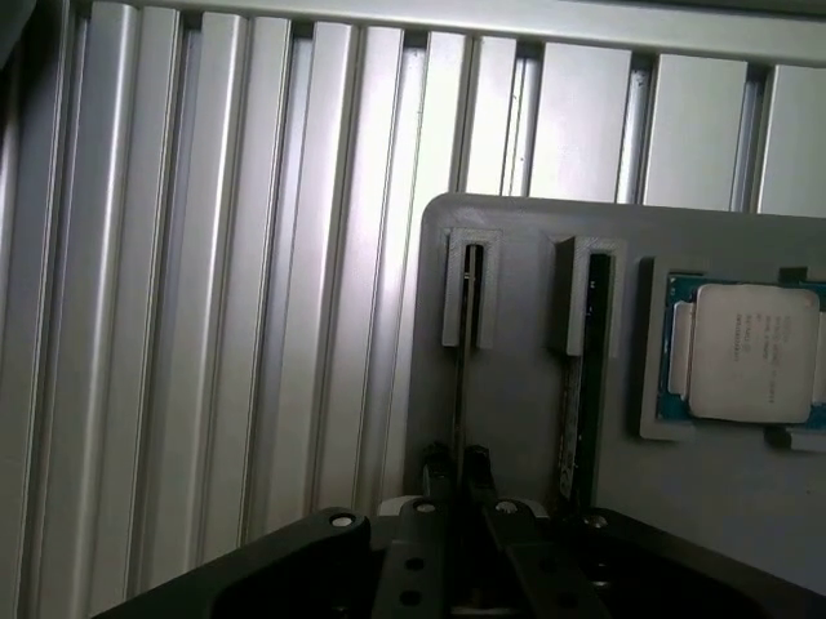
Not the pixel distance, the real one: how far is the processor chip at 755,332 from the grey plastic holder tray at 736,489?
1: 14.4 cm
2: 3.5 cm
3: 5.6 cm
4: 8.9 cm
3
Looking at the picture, what's the actual width of the processor chip?
1: 3.9 cm
2: 1.8 cm
1
